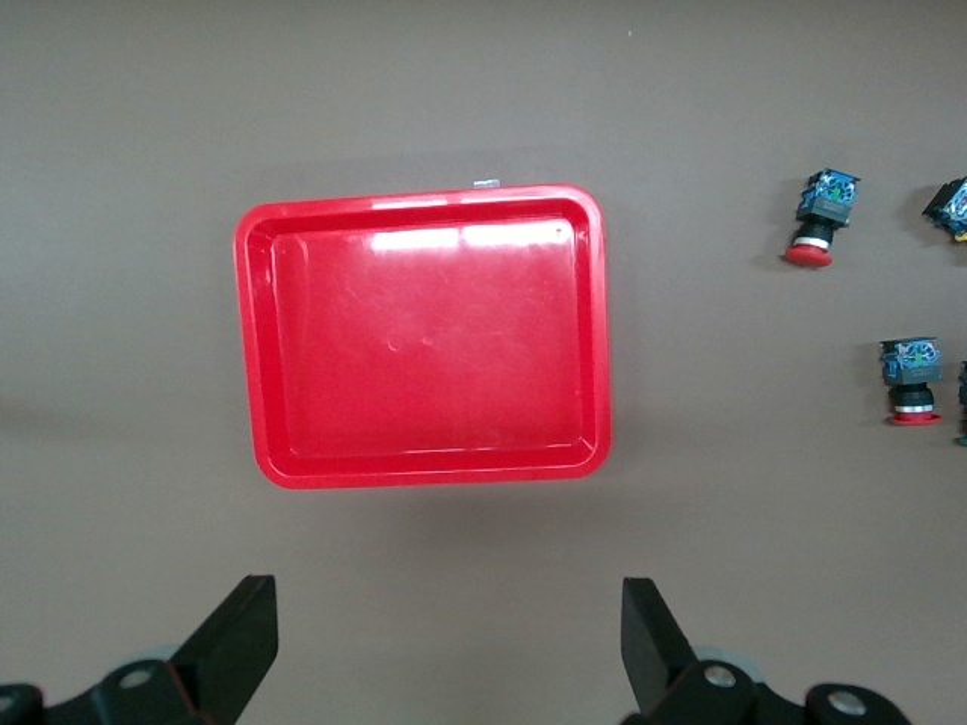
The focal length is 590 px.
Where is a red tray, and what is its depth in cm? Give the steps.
Position in the image: (423, 198)
Endpoints: (243, 348), (608, 329)
Apparent span = √((608 - 243)² + (348 - 329)²) = 365 px
Physical span ≈ 34.0 cm
Depth = focal length · physical span / apparent span = 590 · 34.0 / 365 = 55.0 cm
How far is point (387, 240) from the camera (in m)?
0.558
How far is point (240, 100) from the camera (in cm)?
55.0
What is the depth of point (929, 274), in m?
0.531
